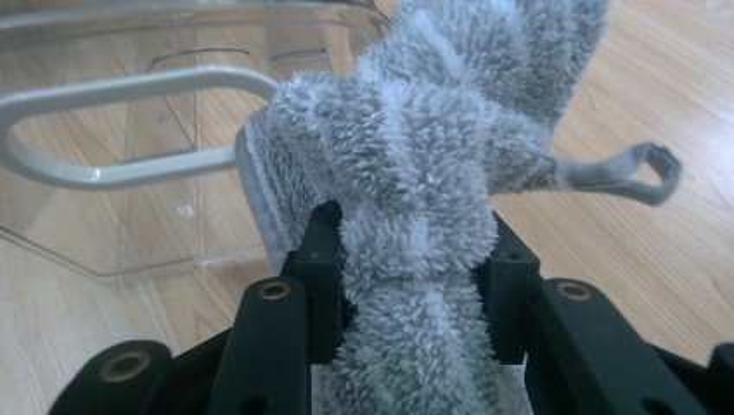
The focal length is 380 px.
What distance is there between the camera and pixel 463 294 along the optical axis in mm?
78

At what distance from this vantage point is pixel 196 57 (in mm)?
283

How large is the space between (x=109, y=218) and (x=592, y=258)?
0.280 meters

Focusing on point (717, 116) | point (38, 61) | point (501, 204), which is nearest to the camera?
point (501, 204)

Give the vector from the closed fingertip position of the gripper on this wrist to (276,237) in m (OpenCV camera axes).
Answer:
(-0.036, 0.003, 0.002)

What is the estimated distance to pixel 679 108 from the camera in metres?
0.263

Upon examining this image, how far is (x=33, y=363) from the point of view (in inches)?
7.25

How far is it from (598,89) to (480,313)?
26.4 cm

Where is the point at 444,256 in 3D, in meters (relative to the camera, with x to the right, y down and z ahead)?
(0.016, 0.010, 0.077)

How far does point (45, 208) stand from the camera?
224 mm

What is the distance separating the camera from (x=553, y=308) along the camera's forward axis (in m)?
0.066

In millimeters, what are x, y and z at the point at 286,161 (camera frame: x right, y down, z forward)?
(-22, -12, 104)

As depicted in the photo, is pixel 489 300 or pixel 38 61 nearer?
pixel 489 300

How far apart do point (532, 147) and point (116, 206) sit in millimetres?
234

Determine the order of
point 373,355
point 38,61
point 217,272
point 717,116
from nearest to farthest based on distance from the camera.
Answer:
point 373,355
point 217,272
point 717,116
point 38,61

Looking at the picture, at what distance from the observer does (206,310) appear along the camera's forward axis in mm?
196

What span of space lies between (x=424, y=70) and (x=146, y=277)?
19.1 cm

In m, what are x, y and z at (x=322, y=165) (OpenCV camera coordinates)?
(-0.010, -0.010, 0.087)

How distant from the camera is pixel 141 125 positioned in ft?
0.830

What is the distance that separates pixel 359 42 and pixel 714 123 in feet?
0.840

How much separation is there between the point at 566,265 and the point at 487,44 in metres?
0.164

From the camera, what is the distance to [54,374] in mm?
182

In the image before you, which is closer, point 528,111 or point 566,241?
point 528,111

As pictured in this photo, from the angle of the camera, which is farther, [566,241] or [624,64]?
[624,64]

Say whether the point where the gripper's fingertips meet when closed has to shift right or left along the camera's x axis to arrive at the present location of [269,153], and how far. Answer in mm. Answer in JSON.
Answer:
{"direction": "left", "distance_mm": 37}

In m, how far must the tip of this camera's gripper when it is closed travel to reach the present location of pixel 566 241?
0.149

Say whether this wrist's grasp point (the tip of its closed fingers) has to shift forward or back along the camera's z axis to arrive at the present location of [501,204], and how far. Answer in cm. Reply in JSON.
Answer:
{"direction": "forward", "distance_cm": 11.4}
